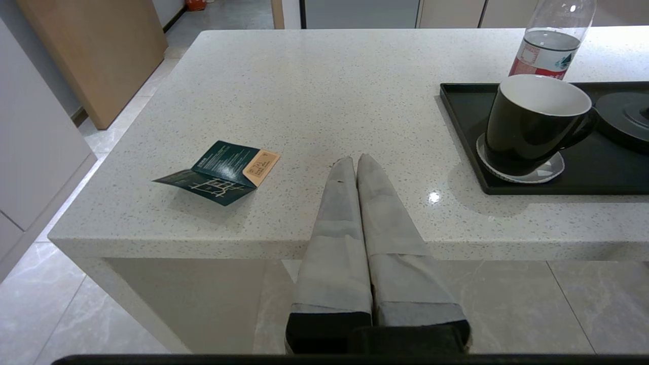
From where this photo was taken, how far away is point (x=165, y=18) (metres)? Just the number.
3.196
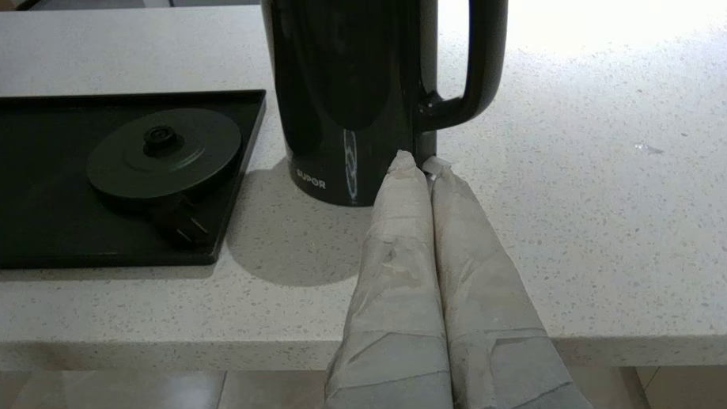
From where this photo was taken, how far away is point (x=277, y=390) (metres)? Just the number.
1.224
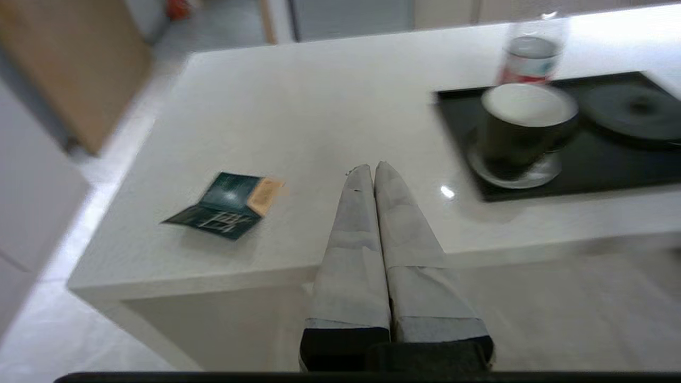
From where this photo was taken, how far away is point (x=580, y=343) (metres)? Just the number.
1.093
